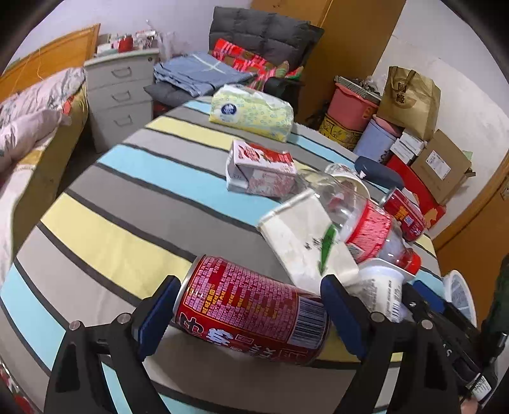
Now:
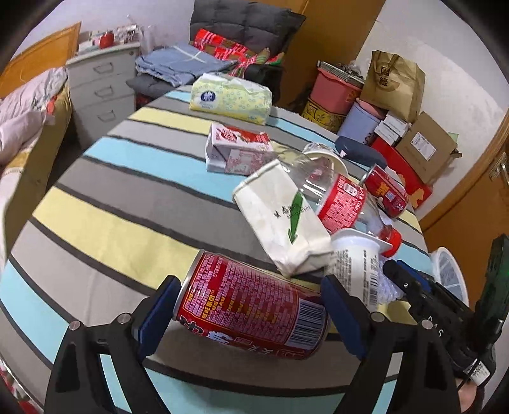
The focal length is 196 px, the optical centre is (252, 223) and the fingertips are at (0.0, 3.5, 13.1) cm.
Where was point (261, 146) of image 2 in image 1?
[284, 167]
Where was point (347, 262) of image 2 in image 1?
[373, 291]
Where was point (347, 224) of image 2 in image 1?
[373, 253]
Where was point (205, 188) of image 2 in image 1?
[225, 208]
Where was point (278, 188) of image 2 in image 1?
[310, 220]
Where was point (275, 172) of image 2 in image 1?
[308, 203]
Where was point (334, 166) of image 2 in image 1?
[357, 190]
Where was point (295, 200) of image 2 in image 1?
[327, 232]
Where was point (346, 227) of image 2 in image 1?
[373, 256]
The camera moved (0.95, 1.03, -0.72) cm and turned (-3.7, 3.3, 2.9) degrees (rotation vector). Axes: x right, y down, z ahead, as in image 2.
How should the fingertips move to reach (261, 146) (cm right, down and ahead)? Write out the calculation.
Same point in image 1: (284, 167)
Lens distortion: small
Corrected for the turn = (284, 167) rotated by (3.7, -3.3, -2.9) degrees = (270, 152)
Disparity in x = 270 − 261 = 9 px, too small to triangulate
Depth ≈ 19.7 cm
Right of the camera ≈ 0.9 cm
Down from the camera ≈ -8.1 cm
Offset = (right, down, depth) − fingertips = (0.9, -8.1, 19.7) − (0.0, 3.5, 13.1) = (0.9, -11.6, 6.6) cm
Between the fingers? no
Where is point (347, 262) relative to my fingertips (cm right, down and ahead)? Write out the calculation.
Same point in image 1: (373, 291)
Lens distortion: too large to triangulate
Depth ≈ 13.3 cm
Right of the camera ≈ 7.2 cm
Down from the camera ≈ 2.9 cm
Offset = (right, down, depth) − fingertips = (7.2, 2.9, 13.3) − (0.0, 3.5, 13.1) = (7.2, -0.6, 0.2) cm
Between the fingers? no
